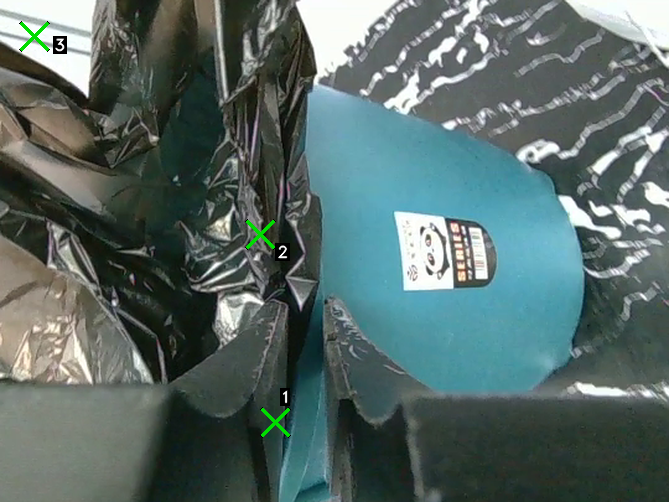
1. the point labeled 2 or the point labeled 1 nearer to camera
the point labeled 1
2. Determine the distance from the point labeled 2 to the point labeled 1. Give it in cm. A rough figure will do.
6 centimetres
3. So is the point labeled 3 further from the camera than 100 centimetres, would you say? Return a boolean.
false
